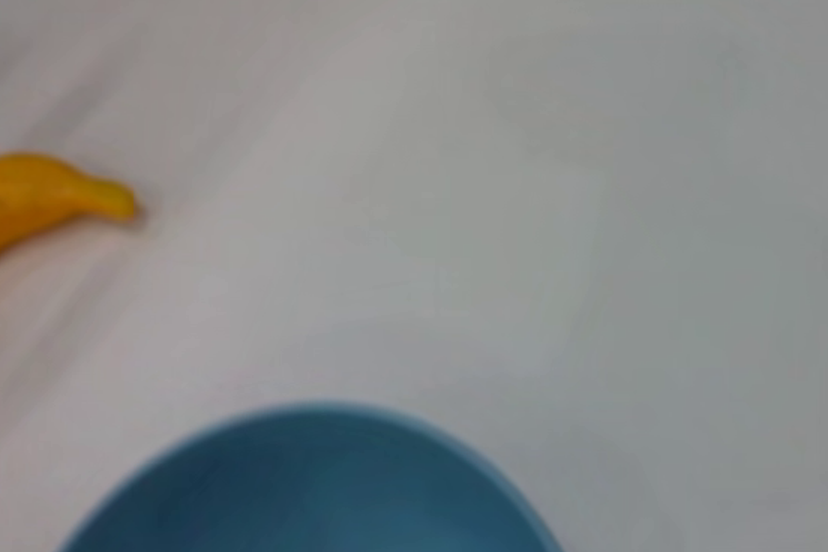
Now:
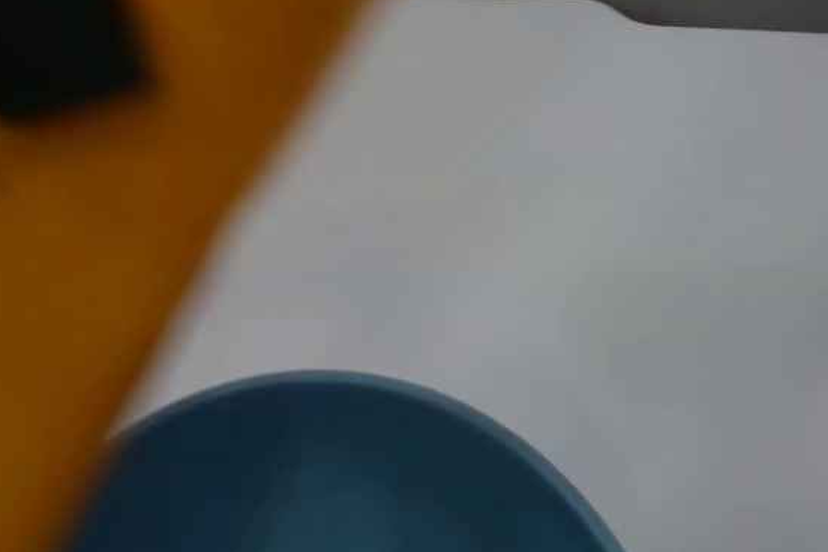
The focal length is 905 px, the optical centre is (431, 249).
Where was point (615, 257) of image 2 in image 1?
[411, 54]
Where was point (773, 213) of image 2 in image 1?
[560, 16]
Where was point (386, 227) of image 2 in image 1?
[192, 13]
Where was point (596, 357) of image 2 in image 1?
[380, 152]
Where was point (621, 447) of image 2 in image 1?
[392, 236]
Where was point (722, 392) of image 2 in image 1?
[486, 186]
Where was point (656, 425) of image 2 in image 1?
[425, 216]
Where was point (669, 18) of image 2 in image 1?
out of view
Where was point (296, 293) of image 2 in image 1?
[97, 79]
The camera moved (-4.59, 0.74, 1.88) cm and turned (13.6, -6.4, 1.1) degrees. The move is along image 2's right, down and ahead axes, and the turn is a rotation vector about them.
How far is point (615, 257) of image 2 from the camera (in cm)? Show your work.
Match in image 1: (411, 54)
Lens distortion: small
Corrected for the turn = (411, 54) rotated by (-13.6, 6.4, -1.1) degrees = (510, 271)
Disparity in x = 510 − 615 = -105 px
Pixels from centre = 510 − 431 = 79 px
Depth = (focal length × move right − pixels from centre × move ahead) / disparity = (905 × (-4.59) − 79 × 1.88) / (-105) = (-4153.95 − 148.52) / (-105) = -4302.47 / (-105) = 41.0 cm
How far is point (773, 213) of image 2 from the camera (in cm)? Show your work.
Match in image 1: (560, 16)
Lens distortion: small
Corrected for the turn = (560, 16) rotated by (-13.6, 6.4, -1.1) degrees = (657, 230)
Disparity in x = 657 − 773 = -116 px
Pixels from centre = 657 − 431 = 226 px
Depth = (focal length × move right − pixels from centre × move ahead) / disparity = (905 × (-4.59) − 226 × 1.88) / (-116) = (-4153.95 − 424.88) / (-116) = -4578.83 / (-116) = 39.5 cm
